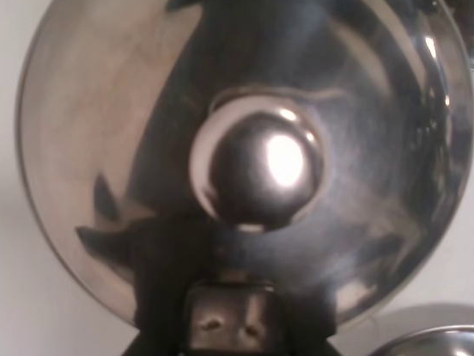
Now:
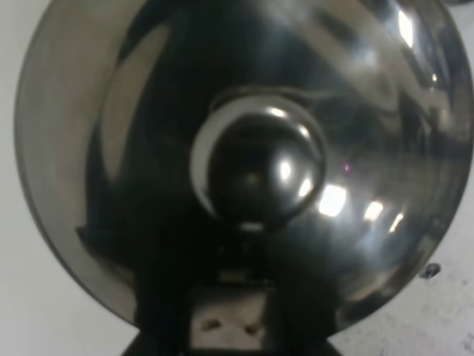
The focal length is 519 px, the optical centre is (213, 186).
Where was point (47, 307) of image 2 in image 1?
out of view
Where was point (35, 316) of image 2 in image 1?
out of view
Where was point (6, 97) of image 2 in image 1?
out of view
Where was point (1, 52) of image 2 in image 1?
out of view
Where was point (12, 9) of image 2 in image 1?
out of view
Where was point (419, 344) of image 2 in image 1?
out of view
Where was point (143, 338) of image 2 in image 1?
on the gripper
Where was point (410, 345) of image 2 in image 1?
out of view
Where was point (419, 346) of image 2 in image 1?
out of view
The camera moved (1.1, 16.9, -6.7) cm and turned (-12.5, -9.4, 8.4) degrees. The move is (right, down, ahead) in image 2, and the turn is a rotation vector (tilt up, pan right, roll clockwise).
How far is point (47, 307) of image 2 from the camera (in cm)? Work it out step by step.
In image 1: out of view, so can't triangulate
Depth ~ 35.3 cm
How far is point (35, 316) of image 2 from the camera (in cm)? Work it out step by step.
In image 1: out of view, so can't triangulate
Depth ~ 35.8 cm
